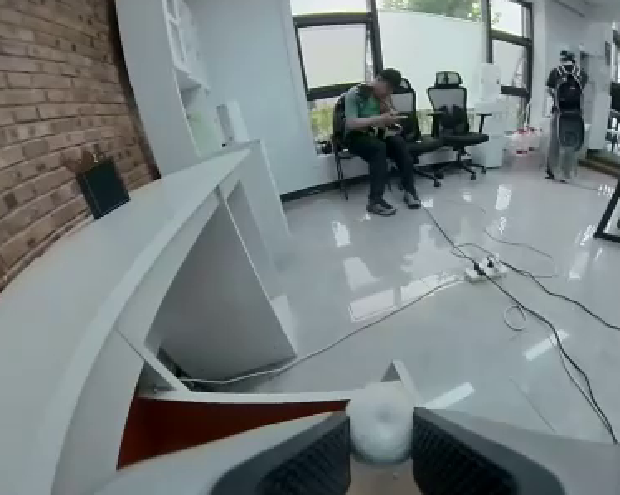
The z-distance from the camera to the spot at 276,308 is 115.4 centimetres.
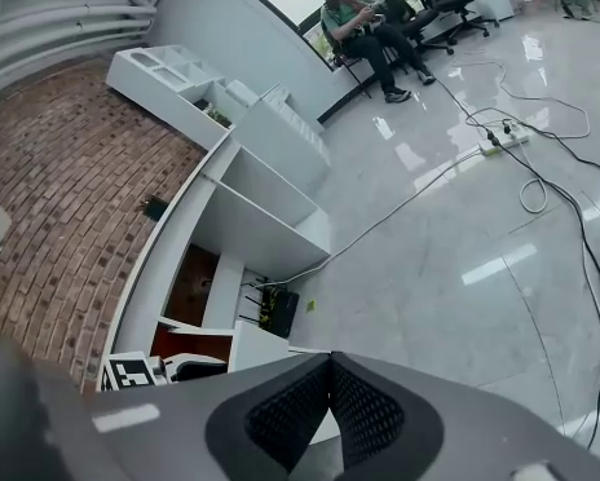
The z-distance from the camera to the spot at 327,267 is 102.2 centimetres.
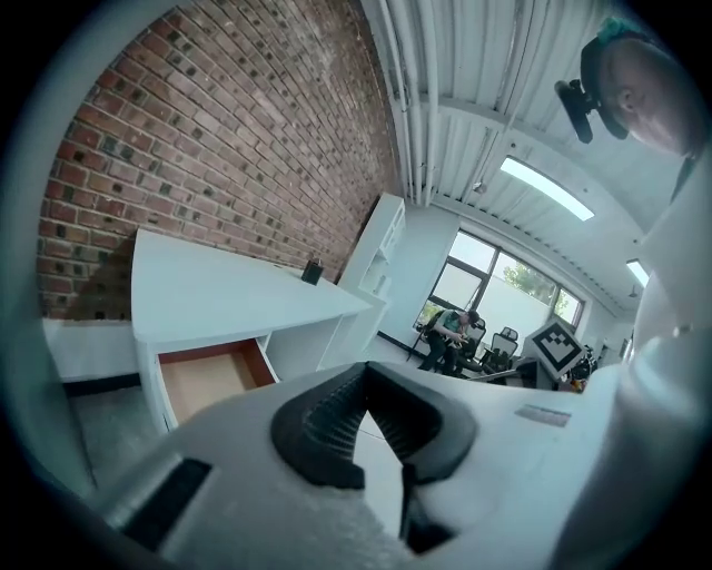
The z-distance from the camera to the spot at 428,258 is 288.3 centimetres.
